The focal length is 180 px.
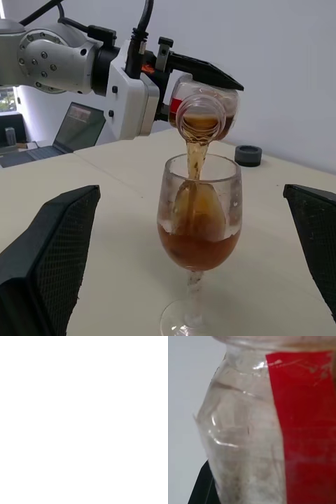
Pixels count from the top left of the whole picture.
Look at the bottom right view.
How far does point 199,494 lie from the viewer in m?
0.065

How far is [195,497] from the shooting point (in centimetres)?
6.4

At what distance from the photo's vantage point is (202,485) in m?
0.069

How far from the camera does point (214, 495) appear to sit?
6.8 cm

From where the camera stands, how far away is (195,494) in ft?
0.215
